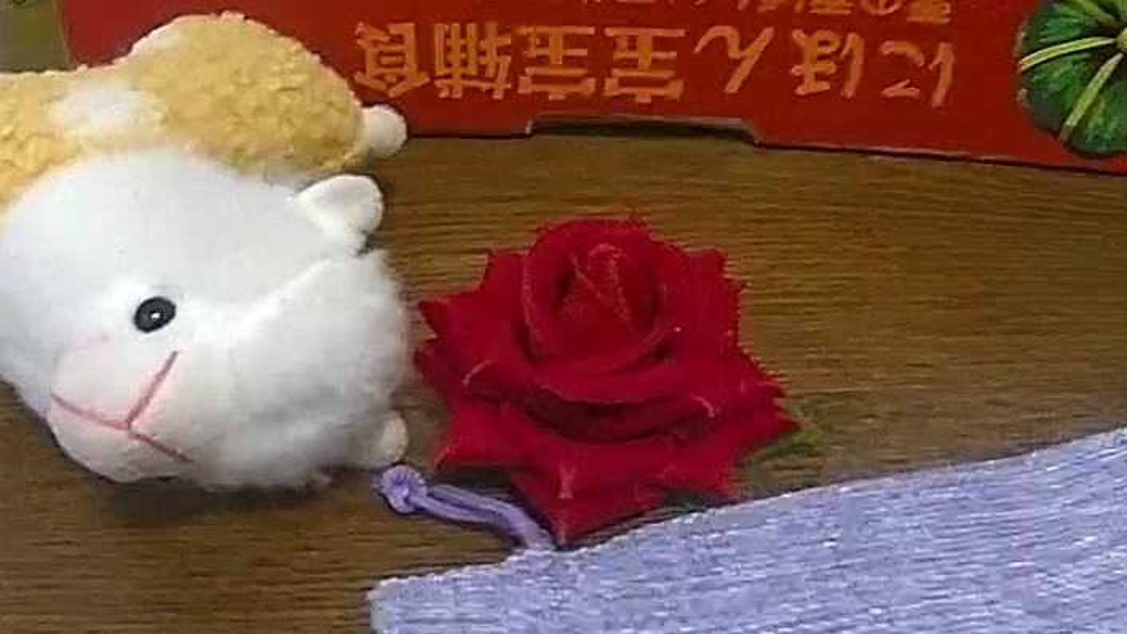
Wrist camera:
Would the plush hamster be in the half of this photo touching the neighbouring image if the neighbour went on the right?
no
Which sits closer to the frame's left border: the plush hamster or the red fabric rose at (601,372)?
the plush hamster
